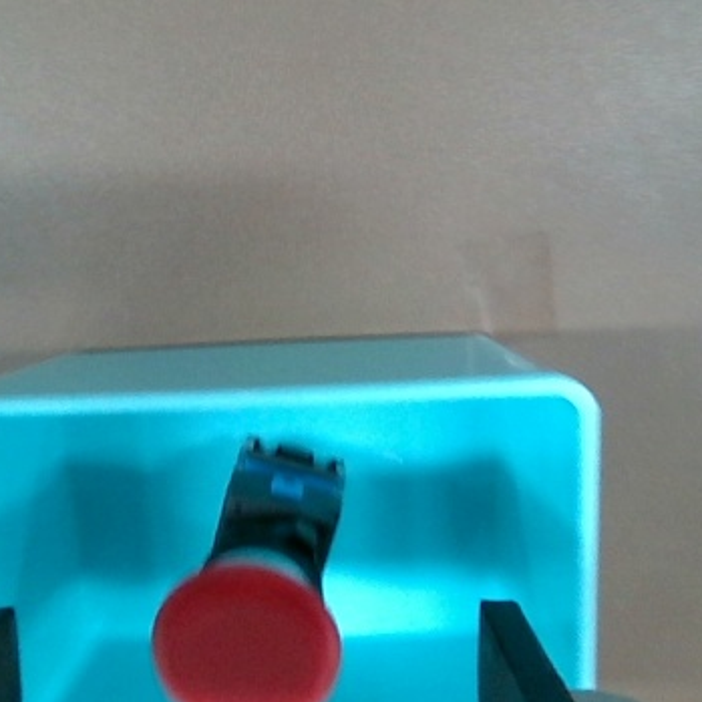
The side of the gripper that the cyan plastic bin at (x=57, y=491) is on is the left.
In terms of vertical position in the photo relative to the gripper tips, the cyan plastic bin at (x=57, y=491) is further up.
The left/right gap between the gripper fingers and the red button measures 0.1 centimetres left.
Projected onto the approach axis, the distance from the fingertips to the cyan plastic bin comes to 6.5 centimetres.
